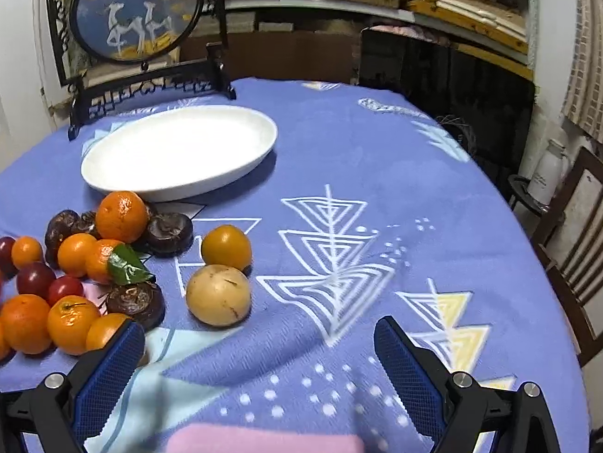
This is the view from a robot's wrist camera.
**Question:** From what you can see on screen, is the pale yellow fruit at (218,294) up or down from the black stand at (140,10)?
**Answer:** down

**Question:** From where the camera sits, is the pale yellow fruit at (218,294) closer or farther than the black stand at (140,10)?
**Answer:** closer

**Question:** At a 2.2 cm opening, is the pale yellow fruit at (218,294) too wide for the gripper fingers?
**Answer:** yes

